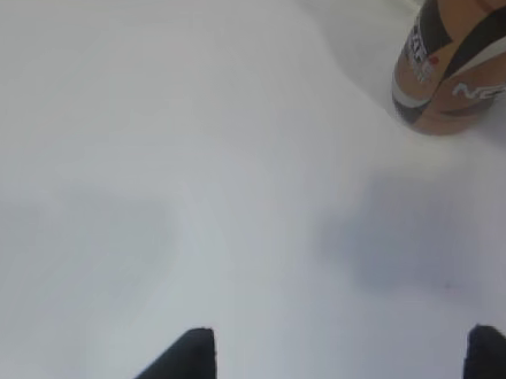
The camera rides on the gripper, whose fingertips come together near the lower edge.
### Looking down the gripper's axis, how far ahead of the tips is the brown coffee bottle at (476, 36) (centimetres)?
14.8

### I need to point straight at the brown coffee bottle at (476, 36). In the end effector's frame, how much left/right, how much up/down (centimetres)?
right by 5.8; up by 5.9

